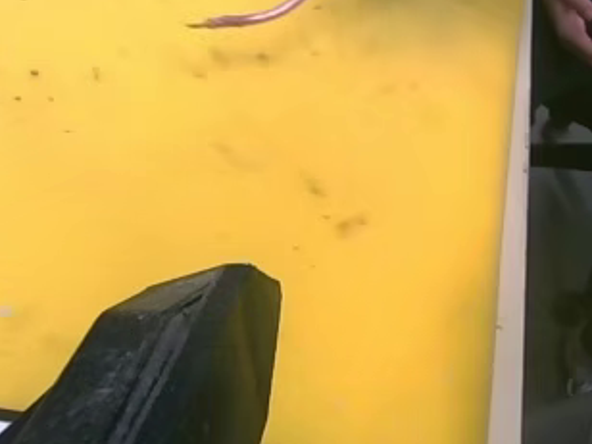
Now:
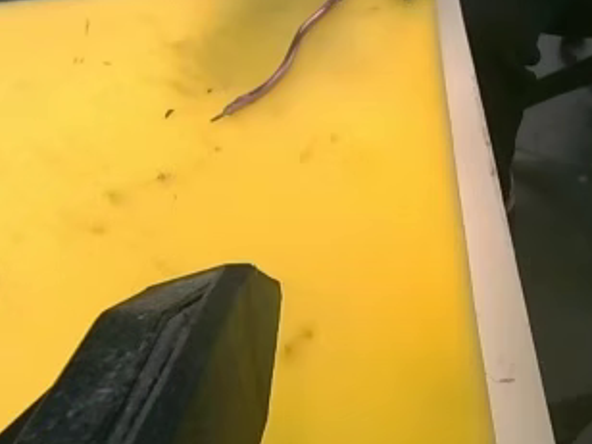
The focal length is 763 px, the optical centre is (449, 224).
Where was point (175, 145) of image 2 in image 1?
[279, 36]
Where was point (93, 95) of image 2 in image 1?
out of view
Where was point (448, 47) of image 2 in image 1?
[523, 57]
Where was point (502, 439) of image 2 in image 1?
[499, 353]
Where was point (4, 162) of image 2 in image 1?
out of view
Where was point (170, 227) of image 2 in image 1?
[261, 97]
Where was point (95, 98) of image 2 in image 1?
out of view
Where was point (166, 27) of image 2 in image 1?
out of view
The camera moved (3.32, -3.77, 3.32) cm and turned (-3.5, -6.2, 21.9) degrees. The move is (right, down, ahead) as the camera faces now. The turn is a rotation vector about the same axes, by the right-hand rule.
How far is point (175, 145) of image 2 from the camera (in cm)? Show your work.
Match in image 1: (279, 36)
Lens distortion: small
With the camera's turn undone = (279, 36) rotated by (3.5, 6.2, -21.9) degrees = (295, 53)
Disparity in x = 295 - 175 = 120 px
Pixels from centre = 295 - 449 = -154 px
Depth = (focal length * move right - pixels from centre * move ahead) / disparity = (763 * 3.32 - (-154) * 3.32) / 120 = (2533.16 - (-511.28)) / 120 = 3044.44 / 120 = 25.4 cm
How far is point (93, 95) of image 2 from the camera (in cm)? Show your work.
Match in image 1: out of view, so can't triangulate
Depth ~ 27.7 cm
